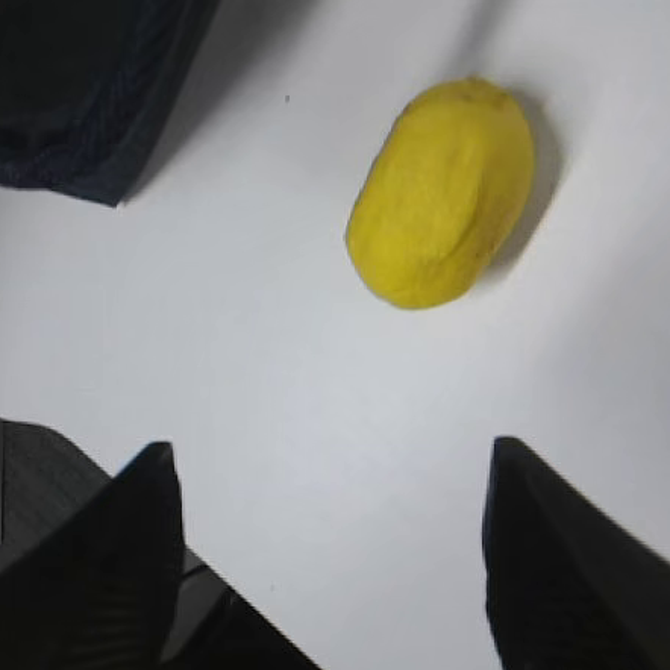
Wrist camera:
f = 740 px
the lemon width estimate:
4.6 centimetres
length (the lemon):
6.8 centimetres
